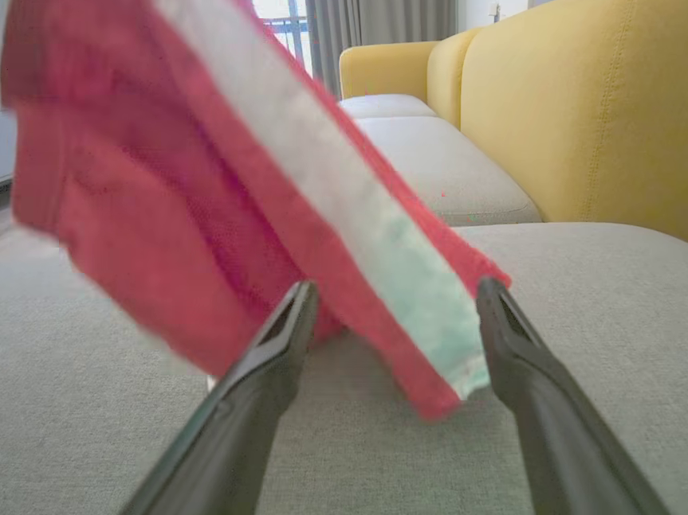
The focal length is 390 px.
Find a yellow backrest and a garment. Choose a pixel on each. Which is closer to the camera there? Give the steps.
Yellow backrest: pixel (630, 83), depth ≈ 53.2 cm
Garment: pixel (211, 187), depth ≈ 18.9 cm
Depths: 18.9 < 53.2
Closer to the camera: garment
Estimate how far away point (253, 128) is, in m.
0.176
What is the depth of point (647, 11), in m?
0.505
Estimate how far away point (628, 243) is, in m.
0.436
